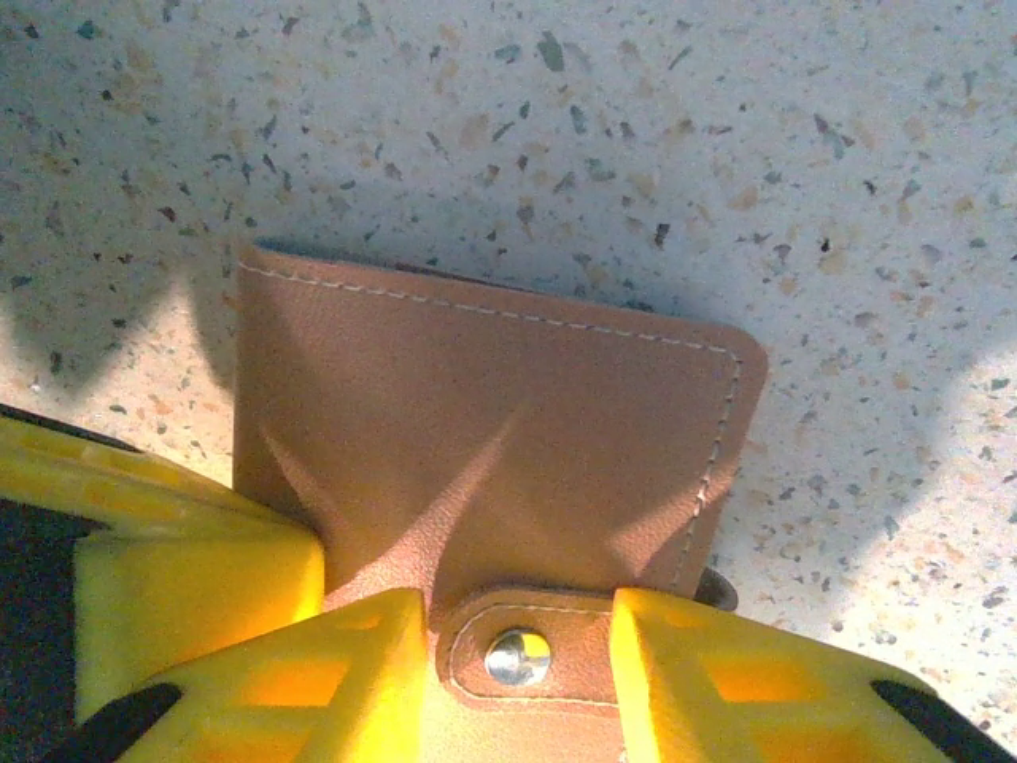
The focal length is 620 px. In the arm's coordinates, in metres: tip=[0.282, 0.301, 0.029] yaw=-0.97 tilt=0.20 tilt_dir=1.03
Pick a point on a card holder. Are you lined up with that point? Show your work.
Card holder: pixel (477, 414)
Spot straight below the gripper: (520, 619)
Error right in the picture: about -0.005 m
Error up in the picture: about 0.033 m
Picture right, in the arm's axes = (cos(yaw), sin(yaw)) = (cos(-0.97), sin(-0.97)) = (0.565, -0.825)
Picture up, in the arm's axes = (-sin(yaw), cos(yaw)) = (0.825, 0.565)
Move = error right * picture right + error up * picture up = -0.005 * (0.565, -0.825) + 0.033 * (0.825, 0.565) = (0.024, 0.023) m
Goal = tip + move = (0.282, 0.301) + (0.024, 0.023) = (0.306, 0.324) m
Length of the move = sqrt(0.024^2 + 0.023^2) = 0.033 m
Lined up (within 0.02 m)? 0.033 >= 0.02, so no
